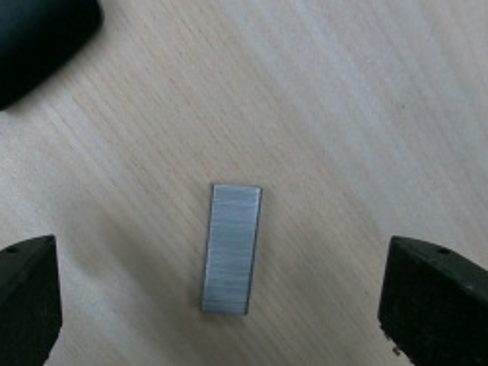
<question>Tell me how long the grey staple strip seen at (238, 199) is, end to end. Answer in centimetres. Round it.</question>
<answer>3cm.</answer>
